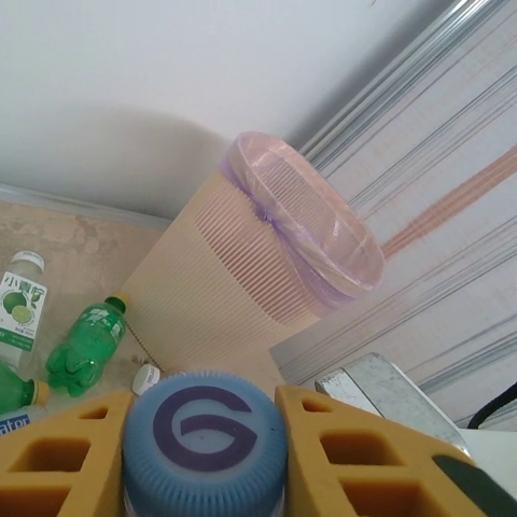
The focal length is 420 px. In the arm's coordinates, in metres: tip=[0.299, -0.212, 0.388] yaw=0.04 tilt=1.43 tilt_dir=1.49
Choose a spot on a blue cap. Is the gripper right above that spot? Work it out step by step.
Blue cap: pixel (205, 446)
Where the gripper would land: (201, 409)
Gap right in the image ~ -0.006 m
Gap up in the image ~ -0.014 m
Image right, in the arm's axes = (cos(yaw), sin(yaw)) = (cos(0.04), sin(0.04)) = (0.999, 0.040)
Image up, in the arm's axes = (-sin(yaw), cos(yaw)) = (-0.040, 0.999)
Move = gap right * image right + gap up * image up = -0.006 * (0.999, 0.040) + (-0.014) * (-0.040, 0.999) = (-0.005, -0.014) m
New position = tip + move = (0.299, -0.212) + (-0.005, -0.014) = (0.294, -0.226) m
Length of the move = sqrt((-0.005)**2 + (-0.014)**2) = 0.015 m
Lined up (within 0.02 m)? 0.015 < 0.02, so yes
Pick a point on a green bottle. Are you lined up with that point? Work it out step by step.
Green bottle: pixel (89, 345)
Where the gripper would land: (201, 409)
Gap right in the image ~ 0.083 m, after correcting for the viewing angle (in raw pixels, the point is left of the landing spot)
Gap up in the image ~ 0.271 m
Image right, in the arm's axes = (cos(yaw), sin(yaw)) = (cos(0.04), sin(0.04)) = (0.999, 0.040)
Image up, in the arm's axes = (-sin(yaw), cos(yaw)) = (-0.040, 0.999)
Move = gap right * image right + gap up * image up = 0.083 * (0.999, 0.040) + 0.271 * (-0.040, 0.999) = (0.072, 0.274) m
New position = tip + move = (0.299, -0.212) + (0.072, 0.274) = (0.371, 0.062) m
Length of the move = sqrt(0.072**2 + 0.274**2) = 0.283 m
Lined up (within 0.02 m)? 0.283 >= 0.02, so no
